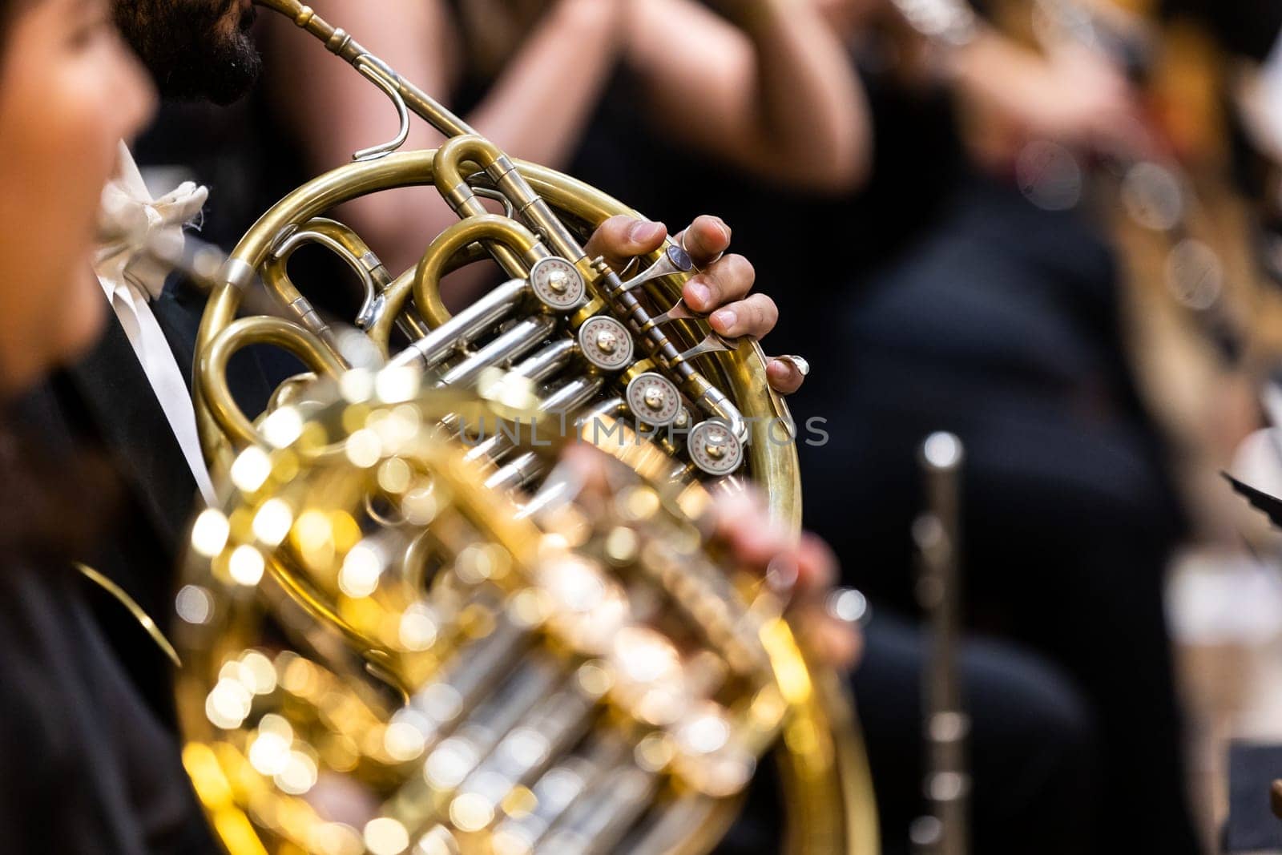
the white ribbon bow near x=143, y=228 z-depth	41.4 inches
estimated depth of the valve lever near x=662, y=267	43.1 inches
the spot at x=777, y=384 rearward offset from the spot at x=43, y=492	6.0 inches
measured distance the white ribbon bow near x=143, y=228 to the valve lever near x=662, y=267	10.1 inches
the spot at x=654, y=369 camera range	43.4 inches
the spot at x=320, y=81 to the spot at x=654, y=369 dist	8.9 inches
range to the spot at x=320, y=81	43.8 inches
